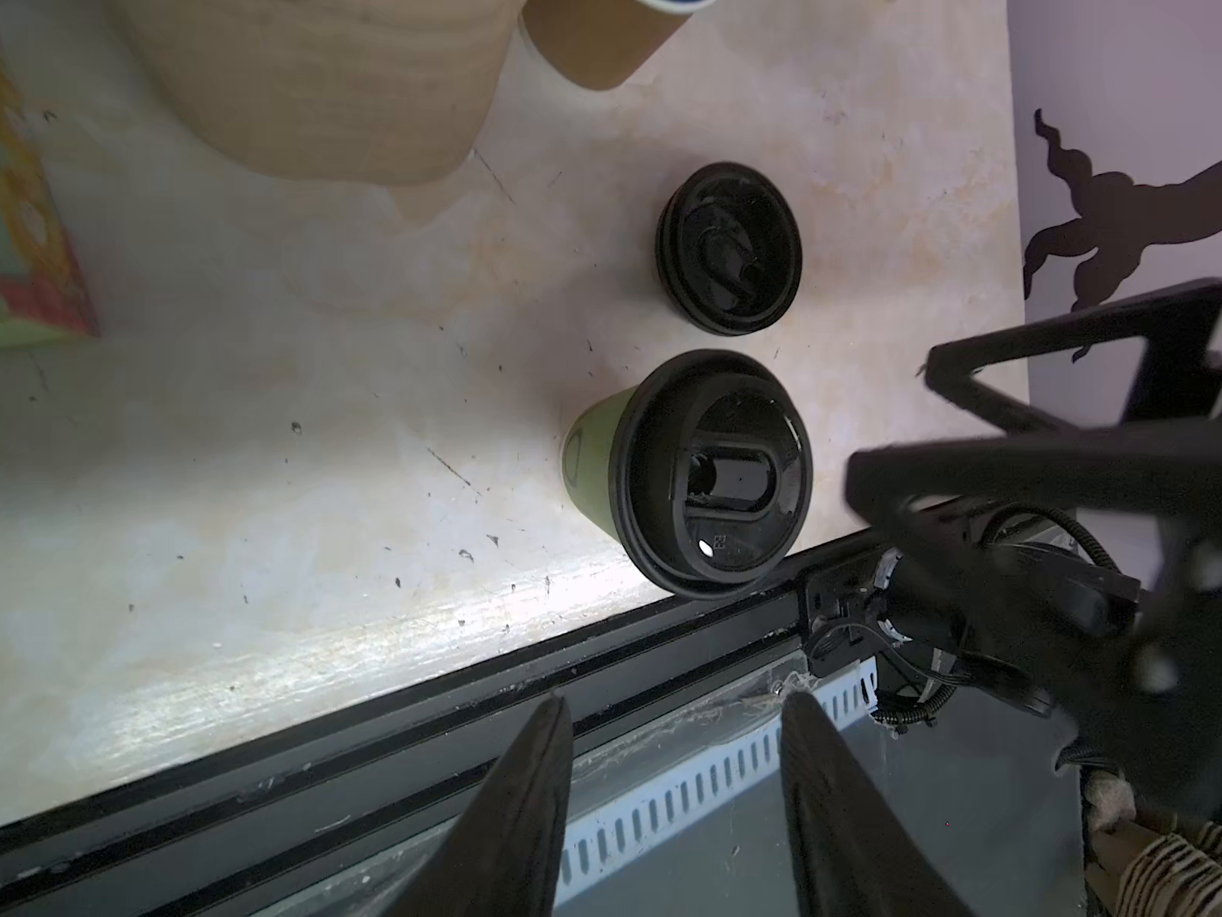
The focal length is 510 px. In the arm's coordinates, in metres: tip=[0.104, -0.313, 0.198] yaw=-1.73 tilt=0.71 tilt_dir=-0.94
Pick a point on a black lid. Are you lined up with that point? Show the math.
Black lid: pixel (727, 243)
Where the gripper would land if lowered vertically: (471, 553)
Error right in the image ≈ 0.142 m
Error up in the image ≈ 0.165 m
Image right, in the arm's axes = (cos(yaw), sin(yaw)) = (cos(-1.73), sin(-1.73)) = (-0.159, -0.987)
Image up, in the arm's axes = (-sin(yaw), cos(yaw)) = (0.987, -0.159)
Move = error right · image right + error up · image up = 0.142 · (-0.159, -0.987) + 0.165 · (0.987, -0.159) = (0.140, -0.166) m
New position = tip + move = (0.104, -0.313) + (0.140, -0.166) = (0.244, -0.479) m
Length of the move = √(0.140² + (-0.166)²) = 0.217 m
Lined up (within 0.02 m)? 0.217 ≥ 0.02, so no
